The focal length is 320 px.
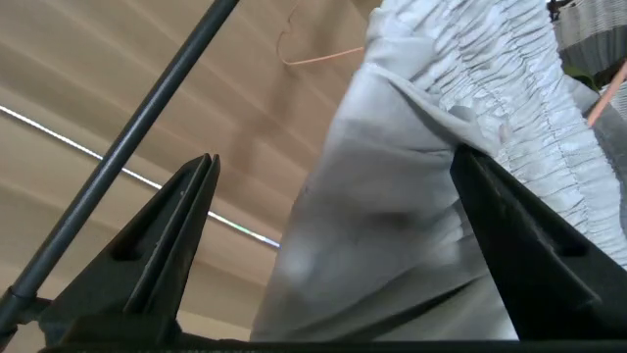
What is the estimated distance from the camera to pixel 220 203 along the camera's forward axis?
71.3 cm

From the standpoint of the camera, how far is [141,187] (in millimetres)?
609

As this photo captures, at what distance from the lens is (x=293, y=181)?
0.82m

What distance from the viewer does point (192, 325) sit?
0.71 metres

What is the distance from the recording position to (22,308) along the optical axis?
1.038ft

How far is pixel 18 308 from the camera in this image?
314 millimetres
